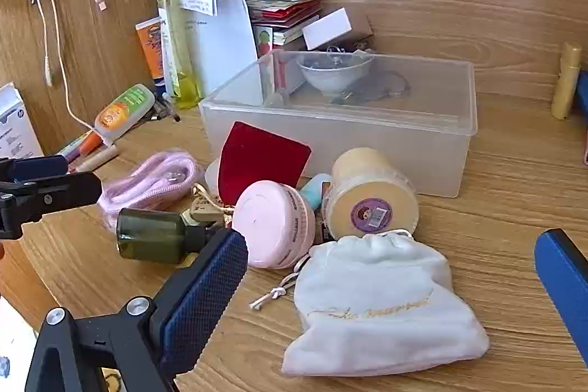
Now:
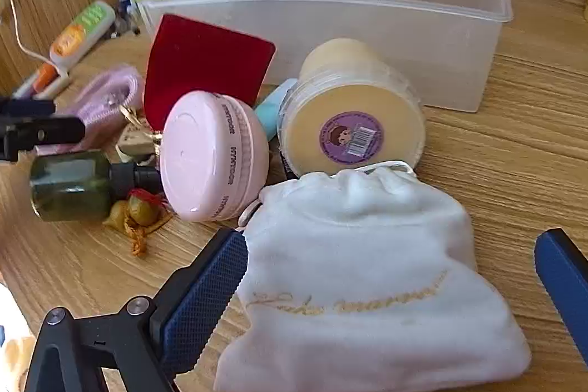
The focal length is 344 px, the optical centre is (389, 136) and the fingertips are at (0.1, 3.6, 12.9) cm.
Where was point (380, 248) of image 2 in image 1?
[392, 278]
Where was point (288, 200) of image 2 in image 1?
[333, 252]
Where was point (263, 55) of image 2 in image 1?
[302, 156]
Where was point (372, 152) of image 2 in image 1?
[385, 224]
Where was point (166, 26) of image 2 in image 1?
[236, 131]
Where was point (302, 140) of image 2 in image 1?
[340, 217]
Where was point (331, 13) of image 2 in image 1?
[352, 128]
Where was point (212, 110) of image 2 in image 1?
[281, 194]
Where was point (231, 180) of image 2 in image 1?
[294, 239]
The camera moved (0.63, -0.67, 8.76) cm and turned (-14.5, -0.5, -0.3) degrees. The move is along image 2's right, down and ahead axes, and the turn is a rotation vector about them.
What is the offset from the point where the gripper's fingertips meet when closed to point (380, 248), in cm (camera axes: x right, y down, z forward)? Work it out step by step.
Match in image 1: (392, 278)
Lens distortion: too large to triangulate
Estimated depth ≈ 12.0 cm
Right of the camera ≈ -0.3 cm
Down from the camera ≈ 4.1 cm
Offset = (right, down, depth) − fingertips = (-0.3, 4.1, 12.0) − (0.1, 3.6, 12.9) = (-0.4, 0.5, -0.9) cm
If I closed now, would that point be between the fingertips? yes
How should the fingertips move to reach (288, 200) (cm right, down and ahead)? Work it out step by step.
Match in image 1: (333, 252)
Lens distortion: small
With the camera's turn undone = (333, 252) rotated by (14.5, 0.5, 0.3) degrees = (338, 161)
Parallax in x = 338 − 288 = 50 px
Pixels from centre = 338 − 389 = -51 px
Depth = (focal length × move right − pixels from centre × move ahead) / parallax = (344 × 0.63 − (-51) × 8.76) / 50 = (216.72 − (-446.76)) / 50 = 663.48 / 50 = 13.3 cm
Right of the camera ≈ -4.1 cm
Down from the camera ≈ 2.6 cm
Offset = (right, down, depth) − fingertips = (-4.1, 2.6, 13.3) − (0.1, 3.6, 12.9) = (-4.2, -1.0, 0.4) cm
If I closed now, would that point be between the fingertips? maybe
